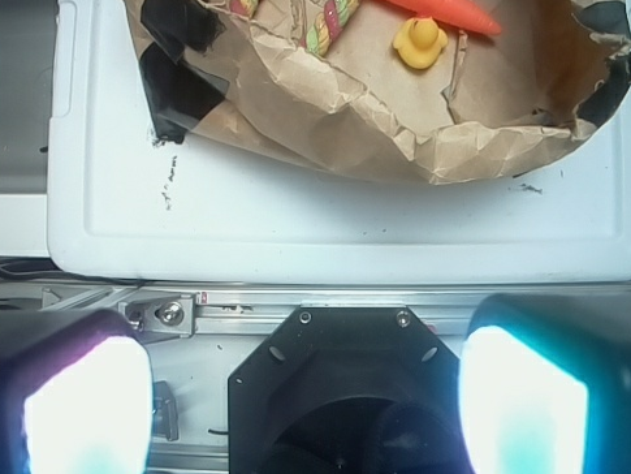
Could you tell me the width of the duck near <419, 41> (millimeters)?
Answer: Looks like 31 millimeters.
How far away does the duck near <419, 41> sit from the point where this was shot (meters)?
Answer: I'd say 0.263 meters.
